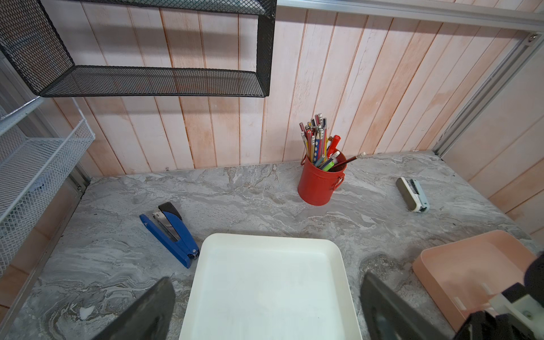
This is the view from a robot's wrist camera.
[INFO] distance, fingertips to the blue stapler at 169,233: 35.3 cm.
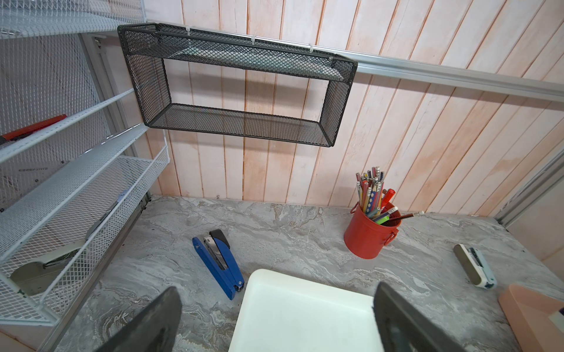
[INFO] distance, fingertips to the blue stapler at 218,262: 35.8 cm.
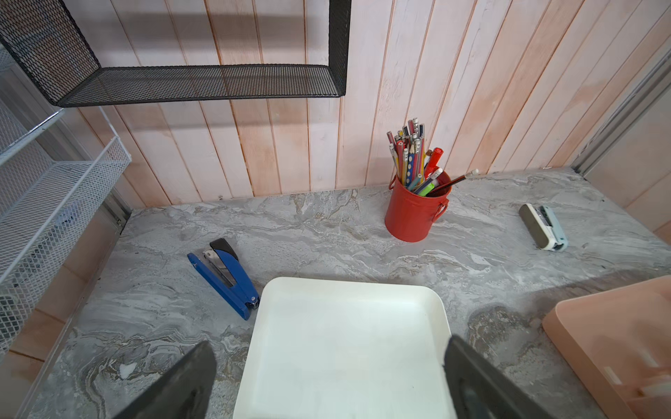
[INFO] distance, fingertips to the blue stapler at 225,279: 33.4 cm.
